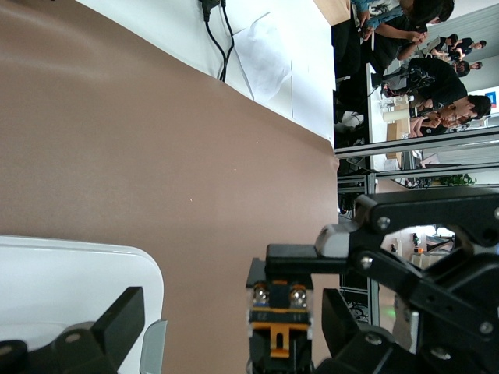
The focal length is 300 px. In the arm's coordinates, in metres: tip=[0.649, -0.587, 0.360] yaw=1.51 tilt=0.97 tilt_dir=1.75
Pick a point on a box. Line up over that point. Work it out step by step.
Box: pixel (62, 289)
Spot straight below the gripper: (233, 304)
Gap right in the picture ≈ 0.001 m
Gap up in the picture ≈ -0.015 m (as if seen from straight overhead; perspective puts the point's pixel above the landing spot)
Picture right, in the arm's axes = (cos(yaw), sin(yaw)) = (cos(1.51), sin(1.51)) = (0.061, 0.998)
Picture up, in the arm's axes = (-sin(yaw), cos(yaw)) = (-0.998, 0.061)
Move = gap right * picture right + gap up * picture up = 0.001 * (0.061, 0.998) + (-0.015) * (-0.998, 0.061) = (0.015, 0.000) m
Target = tip + move = (0.649, -0.587) + (0.015, 0.000) = (0.664, -0.587) m
Length of the move = sqrt(0.015^2 + 0.000^2) = 0.015 m
Lined up before moving (within 0.02 m)? 0.015 < 0.02, so yes
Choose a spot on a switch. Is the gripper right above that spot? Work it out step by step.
Switch: pixel (278, 327)
Spot straight below the gripper: (233, 304)
Gap right in the picture ≈ 0.005 m
Gap up in the picture ≈ -0.009 m
Picture right, in the arm's axes = (cos(yaw), sin(yaw)) = (cos(1.51), sin(1.51)) = (0.061, 0.998)
Picture up, in the arm's axes = (-sin(yaw), cos(yaw)) = (-0.998, 0.061)
Move = gap right * picture right + gap up * picture up = 0.005 * (0.061, 0.998) + (-0.009) * (-0.998, 0.061) = (0.009, 0.004) m
Target = tip + move = (0.649, -0.587) + (0.009, 0.004) = (0.658, -0.583) m
Length of the move = sqrt(0.009^2 + 0.004^2) = 0.010 m
Lined up (within 0.02 m)? 0.010 < 0.02, so yes
